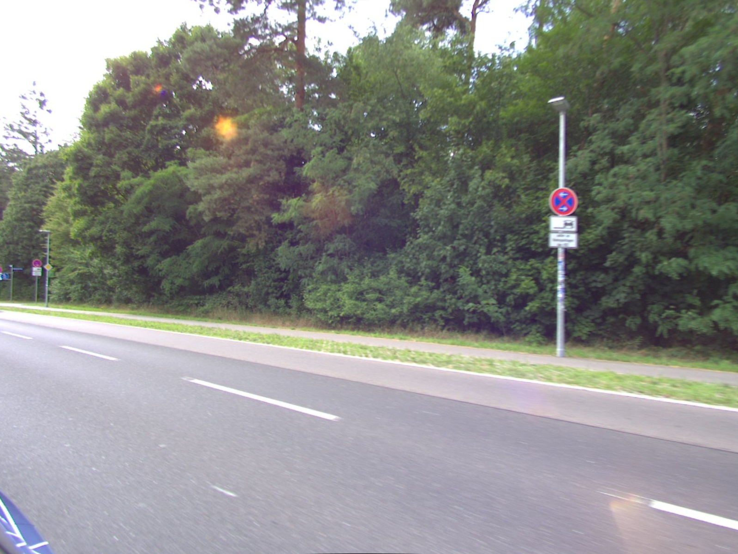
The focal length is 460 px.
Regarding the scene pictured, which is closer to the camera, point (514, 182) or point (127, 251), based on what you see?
point (514, 182)

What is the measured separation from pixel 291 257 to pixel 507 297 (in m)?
8.40

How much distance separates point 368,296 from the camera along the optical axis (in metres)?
15.6

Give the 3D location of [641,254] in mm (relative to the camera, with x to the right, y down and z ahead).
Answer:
(6947, -556, 11785)

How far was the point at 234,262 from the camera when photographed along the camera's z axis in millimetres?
22692

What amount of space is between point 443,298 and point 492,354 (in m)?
5.00

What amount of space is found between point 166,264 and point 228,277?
131 inches

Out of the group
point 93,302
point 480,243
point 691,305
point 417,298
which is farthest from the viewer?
point 93,302

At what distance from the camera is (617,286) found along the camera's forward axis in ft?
39.5

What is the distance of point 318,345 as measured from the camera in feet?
35.7

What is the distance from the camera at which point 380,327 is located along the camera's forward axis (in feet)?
51.6

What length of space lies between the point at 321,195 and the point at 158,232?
42.7 feet

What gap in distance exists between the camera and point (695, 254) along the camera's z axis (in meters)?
12.3

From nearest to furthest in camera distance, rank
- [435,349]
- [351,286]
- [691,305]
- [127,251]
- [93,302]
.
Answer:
1. [435,349]
2. [691,305]
3. [351,286]
4. [127,251]
5. [93,302]

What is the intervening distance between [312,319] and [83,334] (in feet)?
25.2

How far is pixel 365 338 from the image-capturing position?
13.4 m

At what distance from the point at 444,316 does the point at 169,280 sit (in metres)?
16.5

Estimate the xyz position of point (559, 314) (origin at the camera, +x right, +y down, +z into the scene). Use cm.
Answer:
(525, 101, 1274)

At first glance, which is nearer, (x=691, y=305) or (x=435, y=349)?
(x=435, y=349)

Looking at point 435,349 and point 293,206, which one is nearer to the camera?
point 435,349

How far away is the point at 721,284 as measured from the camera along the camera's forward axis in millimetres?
11626

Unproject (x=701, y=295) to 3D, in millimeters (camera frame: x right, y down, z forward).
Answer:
(8439, 446, 11744)

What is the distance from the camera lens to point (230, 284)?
24.7 metres
